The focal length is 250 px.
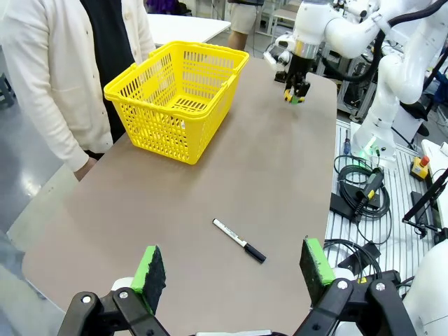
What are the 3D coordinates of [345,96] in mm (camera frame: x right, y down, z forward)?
(1330, -799, 2432)

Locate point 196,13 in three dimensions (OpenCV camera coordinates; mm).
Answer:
(-407, -2410, 3369)

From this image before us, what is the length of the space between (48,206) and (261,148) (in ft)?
5.286

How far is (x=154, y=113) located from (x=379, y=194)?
2.609 feet

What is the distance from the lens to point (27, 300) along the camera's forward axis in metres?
1.046

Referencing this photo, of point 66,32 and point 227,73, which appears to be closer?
point 66,32

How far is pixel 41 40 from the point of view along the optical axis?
40.0cm

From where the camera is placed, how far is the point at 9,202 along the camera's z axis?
146.8 centimetres

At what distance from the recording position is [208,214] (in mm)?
549

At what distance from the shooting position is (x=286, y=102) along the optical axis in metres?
0.864

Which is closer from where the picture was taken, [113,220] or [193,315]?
[193,315]

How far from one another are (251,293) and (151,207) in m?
0.284

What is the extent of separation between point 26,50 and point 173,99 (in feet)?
1.627

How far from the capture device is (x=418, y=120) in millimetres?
1724

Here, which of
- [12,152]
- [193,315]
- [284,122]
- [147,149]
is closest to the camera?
[193,315]

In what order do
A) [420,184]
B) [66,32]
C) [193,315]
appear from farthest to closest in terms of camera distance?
1. [420,184]
2. [66,32]
3. [193,315]

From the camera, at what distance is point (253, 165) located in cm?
65.4

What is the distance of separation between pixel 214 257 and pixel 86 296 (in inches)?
16.45

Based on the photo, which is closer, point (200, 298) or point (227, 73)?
point (200, 298)

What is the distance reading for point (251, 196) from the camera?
58.9 cm

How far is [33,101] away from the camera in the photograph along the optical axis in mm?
456

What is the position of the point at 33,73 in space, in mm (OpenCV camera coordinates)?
(-428, -218, 429)

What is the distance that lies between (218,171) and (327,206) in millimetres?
286
